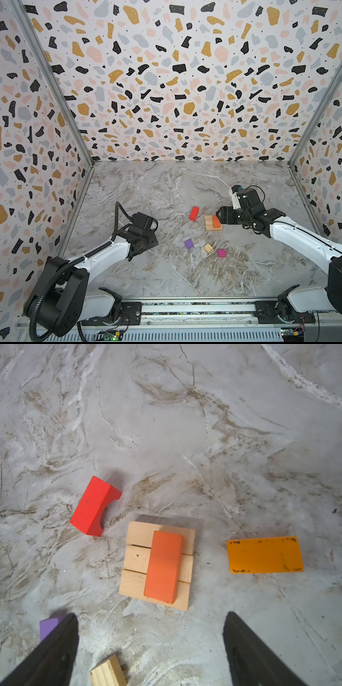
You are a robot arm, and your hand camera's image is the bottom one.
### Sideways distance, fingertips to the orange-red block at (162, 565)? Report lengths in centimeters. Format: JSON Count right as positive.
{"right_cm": 1.3}

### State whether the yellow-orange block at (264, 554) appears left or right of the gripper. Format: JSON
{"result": "right"}

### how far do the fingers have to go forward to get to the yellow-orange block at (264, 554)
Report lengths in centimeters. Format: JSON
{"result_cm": 7.5}

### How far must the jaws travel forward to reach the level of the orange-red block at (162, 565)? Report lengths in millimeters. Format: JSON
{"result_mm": 82}

